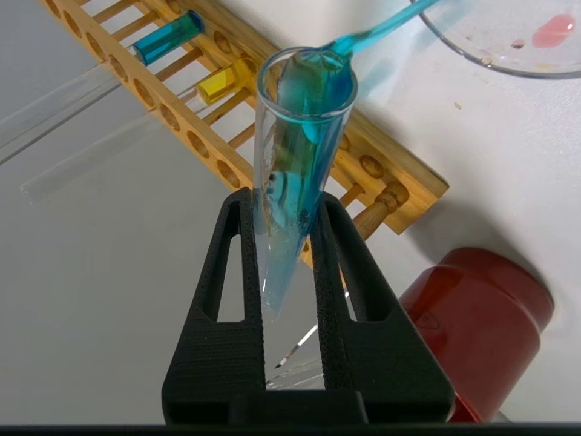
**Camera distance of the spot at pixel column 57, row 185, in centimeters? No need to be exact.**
44 cm

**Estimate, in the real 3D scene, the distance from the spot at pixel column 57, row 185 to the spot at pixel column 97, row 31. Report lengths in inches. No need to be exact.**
10 in

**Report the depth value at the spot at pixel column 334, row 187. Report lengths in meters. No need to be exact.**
0.35 m

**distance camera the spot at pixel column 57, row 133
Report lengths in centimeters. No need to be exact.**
47 cm

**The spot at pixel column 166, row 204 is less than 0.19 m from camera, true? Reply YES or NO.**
NO

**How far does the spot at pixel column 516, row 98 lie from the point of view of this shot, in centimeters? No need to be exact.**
18 cm

